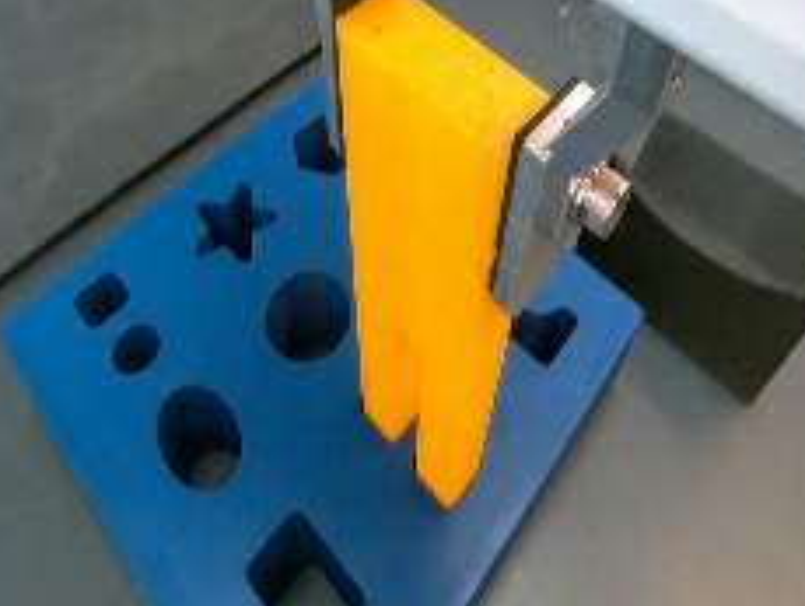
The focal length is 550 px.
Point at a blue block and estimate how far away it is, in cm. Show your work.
Position in the image: (215, 334)
Edges: (63, 276), (499, 563)
Span in pixels = sqrt((499 - 63)**2 + (563 - 276)**2) = 522 px
Real span ~ 23.6 cm
Distance from the camera = focal length * real span / span in pixels = 550 * 23.6 / 522 = 24.9 cm
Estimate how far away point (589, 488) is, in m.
0.281
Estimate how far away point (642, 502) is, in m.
0.277
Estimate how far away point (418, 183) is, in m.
0.138
